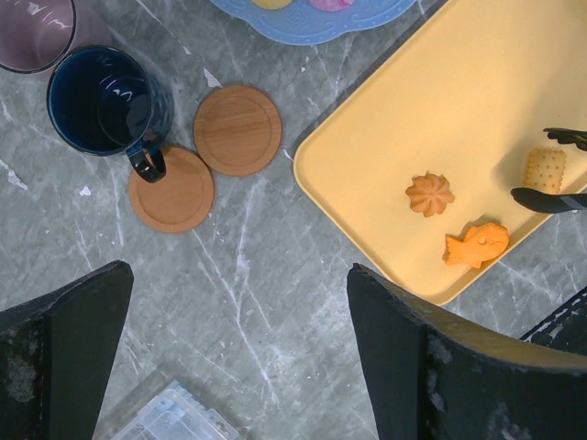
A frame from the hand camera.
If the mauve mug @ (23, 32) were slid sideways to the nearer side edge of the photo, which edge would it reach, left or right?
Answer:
left
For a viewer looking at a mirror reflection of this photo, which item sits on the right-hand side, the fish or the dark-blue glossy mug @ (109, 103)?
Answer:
the dark-blue glossy mug
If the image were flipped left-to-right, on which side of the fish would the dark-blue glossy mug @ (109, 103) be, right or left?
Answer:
right
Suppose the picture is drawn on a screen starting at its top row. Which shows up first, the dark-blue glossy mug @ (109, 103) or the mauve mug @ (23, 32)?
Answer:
the mauve mug
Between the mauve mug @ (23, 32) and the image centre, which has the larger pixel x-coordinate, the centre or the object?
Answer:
the centre
